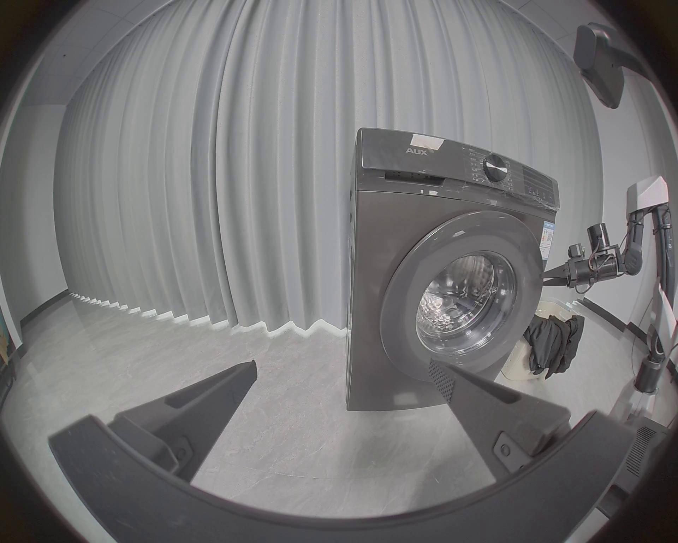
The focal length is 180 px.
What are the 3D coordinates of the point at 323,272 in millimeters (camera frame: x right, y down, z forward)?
(-78, 7, 945)

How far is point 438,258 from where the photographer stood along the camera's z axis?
34.4cm

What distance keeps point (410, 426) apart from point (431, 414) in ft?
0.334

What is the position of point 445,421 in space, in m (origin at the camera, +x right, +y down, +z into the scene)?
(0.399, 0.559, 0.500)

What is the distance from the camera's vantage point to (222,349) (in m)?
0.847

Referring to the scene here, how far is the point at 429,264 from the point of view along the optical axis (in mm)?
348

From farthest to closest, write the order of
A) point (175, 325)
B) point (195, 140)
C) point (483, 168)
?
1. point (175, 325)
2. point (195, 140)
3. point (483, 168)

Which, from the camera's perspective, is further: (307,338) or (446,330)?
(307,338)

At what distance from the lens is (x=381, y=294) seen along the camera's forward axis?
0.403 meters

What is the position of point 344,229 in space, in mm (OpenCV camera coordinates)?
(27, -198, 852)

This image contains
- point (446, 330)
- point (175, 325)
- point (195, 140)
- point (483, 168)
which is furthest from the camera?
point (175, 325)

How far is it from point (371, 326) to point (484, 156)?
47.1 centimetres

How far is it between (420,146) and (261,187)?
738 mm

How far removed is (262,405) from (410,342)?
0.611 metres

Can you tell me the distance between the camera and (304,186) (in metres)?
0.807

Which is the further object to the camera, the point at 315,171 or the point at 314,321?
the point at 314,321

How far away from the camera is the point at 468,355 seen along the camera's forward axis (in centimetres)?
43.8

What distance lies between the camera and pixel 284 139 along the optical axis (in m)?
0.714

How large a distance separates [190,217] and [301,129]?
2.359 ft

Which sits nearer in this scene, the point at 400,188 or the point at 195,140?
the point at 400,188

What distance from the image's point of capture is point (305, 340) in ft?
3.190

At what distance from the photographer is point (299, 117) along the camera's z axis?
670mm

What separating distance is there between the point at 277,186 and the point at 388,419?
3.626 feet
